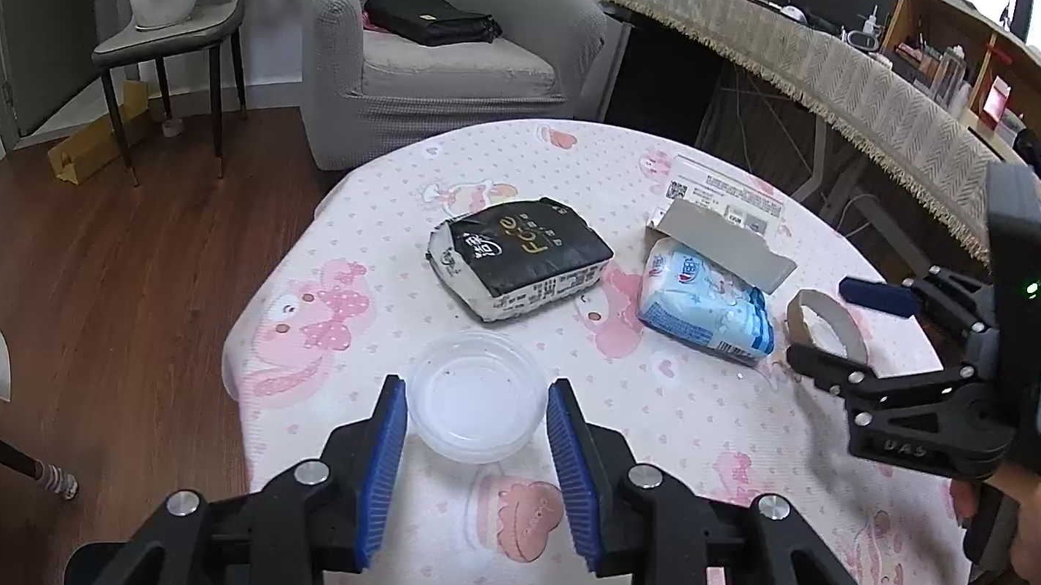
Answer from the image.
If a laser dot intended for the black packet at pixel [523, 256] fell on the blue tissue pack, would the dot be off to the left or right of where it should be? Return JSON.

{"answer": "right"}

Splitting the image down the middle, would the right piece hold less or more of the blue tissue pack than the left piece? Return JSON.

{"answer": "more"}

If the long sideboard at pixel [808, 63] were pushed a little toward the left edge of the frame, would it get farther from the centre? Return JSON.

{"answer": "no"}

